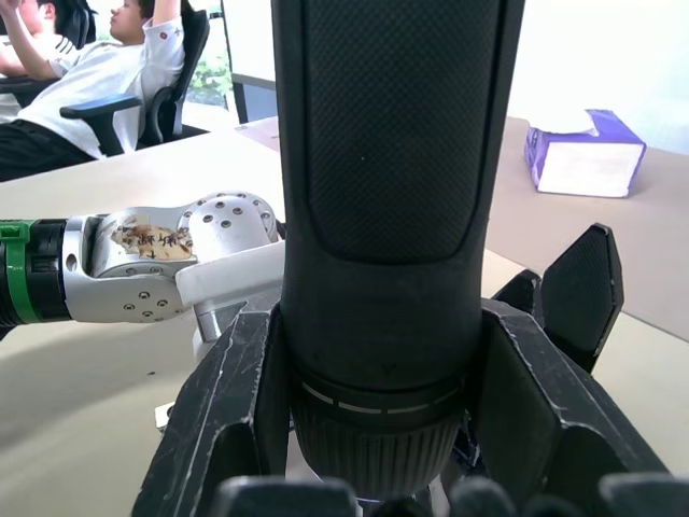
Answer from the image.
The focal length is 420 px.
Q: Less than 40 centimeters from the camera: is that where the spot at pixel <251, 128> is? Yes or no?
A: no
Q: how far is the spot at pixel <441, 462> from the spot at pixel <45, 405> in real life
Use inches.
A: 10.4 inches
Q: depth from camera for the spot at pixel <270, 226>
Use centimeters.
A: 24.2 centimeters
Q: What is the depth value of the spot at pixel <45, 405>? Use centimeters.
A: 25.3 centimeters
